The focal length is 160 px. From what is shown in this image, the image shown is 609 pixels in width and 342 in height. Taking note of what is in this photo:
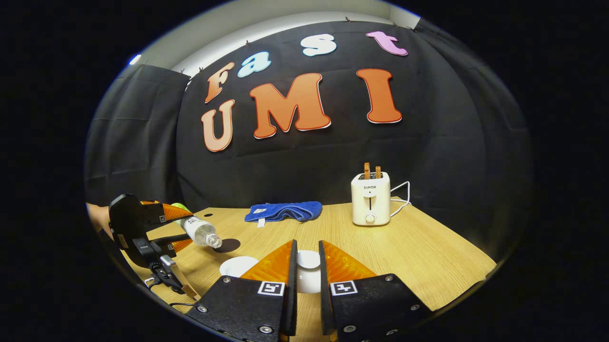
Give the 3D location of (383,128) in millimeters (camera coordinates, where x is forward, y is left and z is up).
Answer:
(519, -305, 207)

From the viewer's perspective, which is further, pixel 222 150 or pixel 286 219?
pixel 222 150

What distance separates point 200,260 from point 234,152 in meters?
0.623

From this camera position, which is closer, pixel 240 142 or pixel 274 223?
pixel 274 223

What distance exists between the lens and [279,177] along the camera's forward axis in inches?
27.97

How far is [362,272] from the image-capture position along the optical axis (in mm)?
81

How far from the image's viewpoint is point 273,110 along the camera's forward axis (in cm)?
65.4

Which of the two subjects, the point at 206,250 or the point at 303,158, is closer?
the point at 206,250

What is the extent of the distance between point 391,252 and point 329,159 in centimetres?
46.7

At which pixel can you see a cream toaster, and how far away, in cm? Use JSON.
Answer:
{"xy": [370, 204], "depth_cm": 39.2}

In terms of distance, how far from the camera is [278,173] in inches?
27.79

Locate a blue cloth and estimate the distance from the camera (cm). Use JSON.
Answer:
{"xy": [280, 211], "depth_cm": 60.5}

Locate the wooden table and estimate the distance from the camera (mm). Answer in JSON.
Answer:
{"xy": [418, 257], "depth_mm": 202}

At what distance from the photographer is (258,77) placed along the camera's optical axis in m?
0.657

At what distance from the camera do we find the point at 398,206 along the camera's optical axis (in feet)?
1.575

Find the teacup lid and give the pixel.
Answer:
(309,273)

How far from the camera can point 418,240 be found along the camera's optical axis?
25.8cm

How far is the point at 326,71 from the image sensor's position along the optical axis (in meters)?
0.544

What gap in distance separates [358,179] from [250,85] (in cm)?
79.0

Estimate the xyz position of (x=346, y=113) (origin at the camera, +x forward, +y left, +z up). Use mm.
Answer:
(557, -163, 283)

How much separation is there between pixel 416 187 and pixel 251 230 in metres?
0.688
